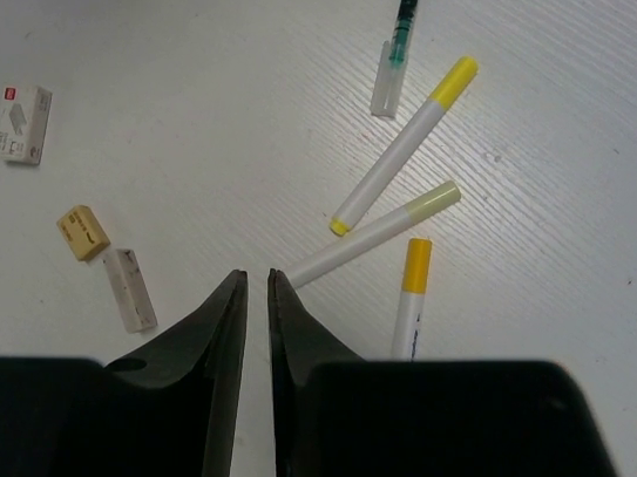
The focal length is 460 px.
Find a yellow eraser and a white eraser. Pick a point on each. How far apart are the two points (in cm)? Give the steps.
Yellow eraser: at (80, 227), depth ≈ 30.8 cm
White eraser: at (127, 281), depth ≈ 29.1 cm
Difference in the image plane ≈ 5.1 cm
Depth difference = 30.8 - 29.1 = 1.7 cm
Straight-line distance = √(difference in the image plane² + depth difference²) = √(5.1² + 1.7²) = 5.4 cm
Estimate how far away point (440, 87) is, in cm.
26.1
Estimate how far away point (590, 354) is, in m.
0.236
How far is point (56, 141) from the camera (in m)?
0.332
